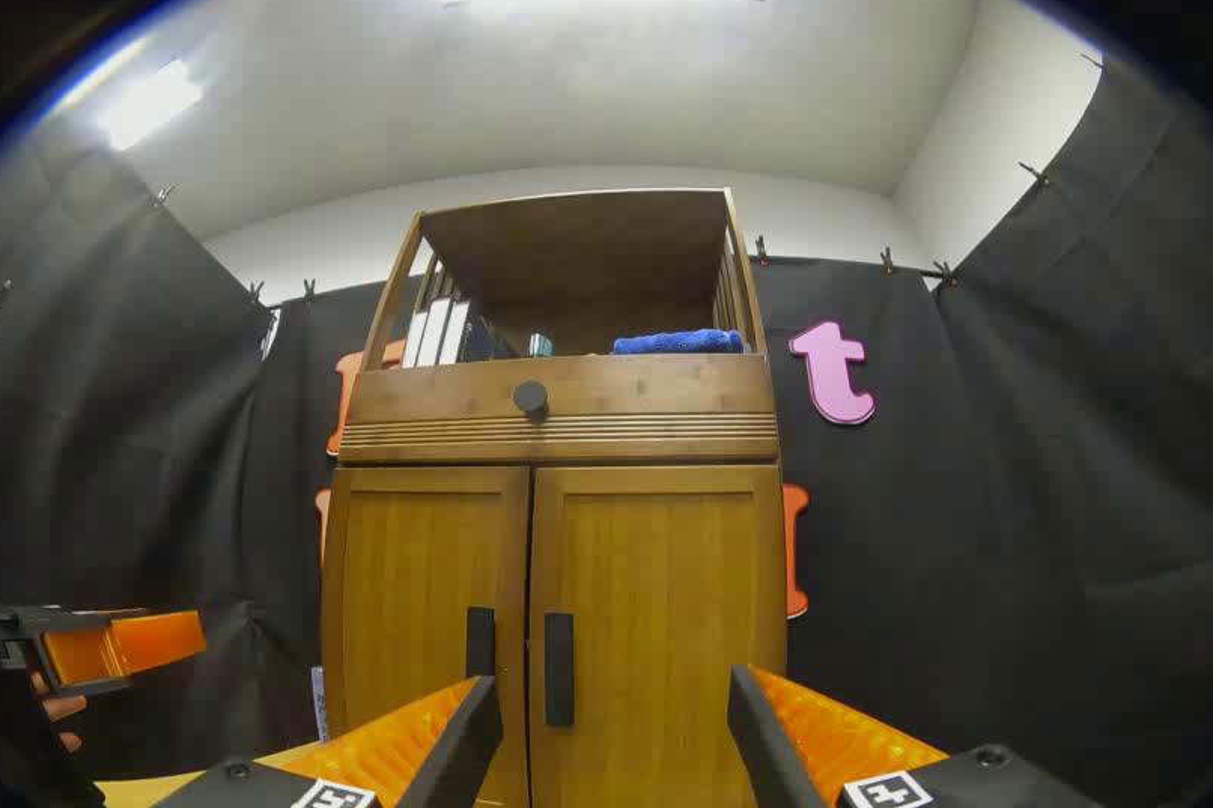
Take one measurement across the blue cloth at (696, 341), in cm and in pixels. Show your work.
Actual size ≈ 17.6 cm
Edges: (614, 343), (741, 341)
Apparent size = √((741 - 614)² + (343 - 341)²) = 127 px
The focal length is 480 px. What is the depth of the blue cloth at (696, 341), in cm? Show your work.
Depth = focal length · actual size / apparent size = 480 · 17.6 / 127 = 66.5 cm
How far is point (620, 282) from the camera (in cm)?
101.9
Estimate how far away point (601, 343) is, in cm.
107.2
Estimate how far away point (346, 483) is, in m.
0.577
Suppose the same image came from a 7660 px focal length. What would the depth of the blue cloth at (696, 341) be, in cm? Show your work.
Depth = focal length · actual size / apparent size = 7660 · 17.6 / 127 = 1061.5 cm
